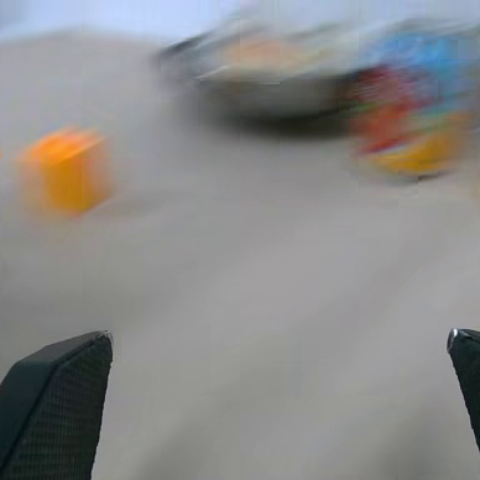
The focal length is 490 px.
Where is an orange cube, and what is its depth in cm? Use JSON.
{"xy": [66, 172], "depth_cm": 27.7}
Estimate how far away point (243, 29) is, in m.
0.43
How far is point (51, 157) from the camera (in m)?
0.27
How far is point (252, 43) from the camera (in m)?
0.41
